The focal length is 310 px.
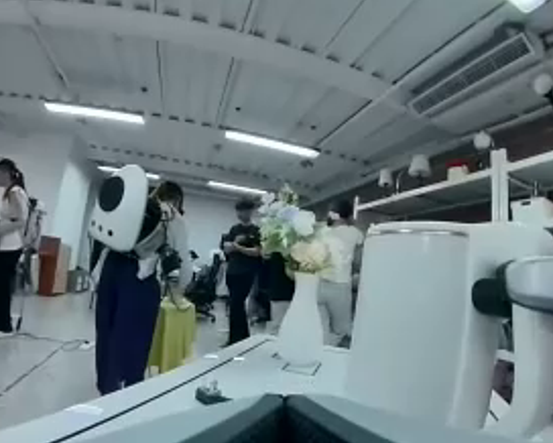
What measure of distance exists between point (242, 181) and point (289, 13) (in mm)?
3542

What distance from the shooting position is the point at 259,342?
803 millimetres

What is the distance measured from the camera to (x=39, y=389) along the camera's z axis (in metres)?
1.600

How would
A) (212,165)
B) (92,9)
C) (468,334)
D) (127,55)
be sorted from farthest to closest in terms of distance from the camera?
1. (212,165)
2. (127,55)
3. (92,9)
4. (468,334)

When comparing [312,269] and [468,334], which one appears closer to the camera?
[468,334]

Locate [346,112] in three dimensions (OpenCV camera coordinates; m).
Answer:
(0.836, -1.319, 3.570)

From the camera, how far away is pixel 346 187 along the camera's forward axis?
17.320 feet

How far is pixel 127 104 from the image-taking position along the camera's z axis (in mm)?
3867

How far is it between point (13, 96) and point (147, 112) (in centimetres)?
204.5

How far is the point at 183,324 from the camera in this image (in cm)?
190.8

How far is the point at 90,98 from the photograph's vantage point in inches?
145.59

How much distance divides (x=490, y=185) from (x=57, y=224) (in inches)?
244.42

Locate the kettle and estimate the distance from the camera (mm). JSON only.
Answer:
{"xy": [417, 320], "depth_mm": 218}

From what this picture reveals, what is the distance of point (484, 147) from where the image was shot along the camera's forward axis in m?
2.183

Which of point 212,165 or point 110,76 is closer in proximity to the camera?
point 110,76

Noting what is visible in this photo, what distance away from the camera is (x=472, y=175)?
2224 mm

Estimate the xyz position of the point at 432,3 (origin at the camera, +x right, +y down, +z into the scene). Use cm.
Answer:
(109.2, -158.4, 182.3)

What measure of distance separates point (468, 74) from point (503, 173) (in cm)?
92.4
